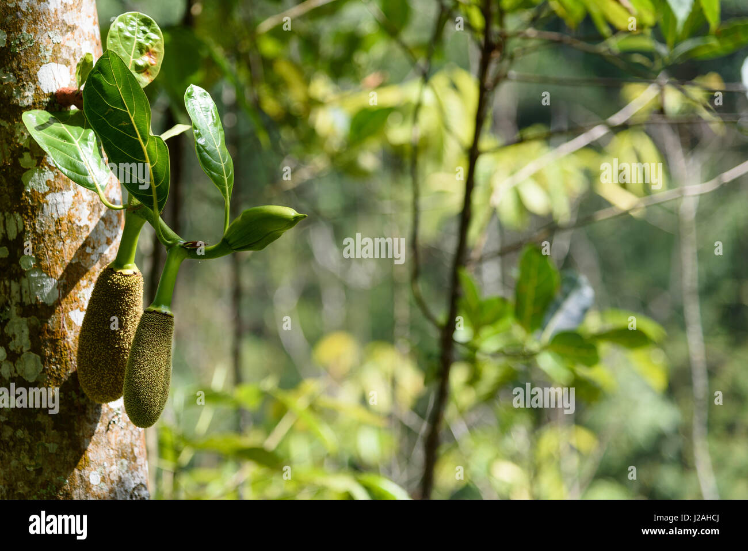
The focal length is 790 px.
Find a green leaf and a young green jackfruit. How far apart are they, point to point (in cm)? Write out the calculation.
Green leaf: pixel (126, 130), depth ≈ 55.7 cm
Young green jackfruit: pixel (109, 332), depth ≈ 57.6 cm
Offset in the image plane ≈ 14.5 cm
Depth offset = 57.6 - 55.7 = 1.9 cm
Total distance = √(offset in the image plane² + depth offset²) = √(14.5² + 1.9²) = 14.6 cm
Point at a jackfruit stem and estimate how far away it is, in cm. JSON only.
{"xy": [167, 281], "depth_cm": 56.3}
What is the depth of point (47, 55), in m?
0.628
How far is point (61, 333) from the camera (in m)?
0.632
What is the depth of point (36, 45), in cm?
62.5
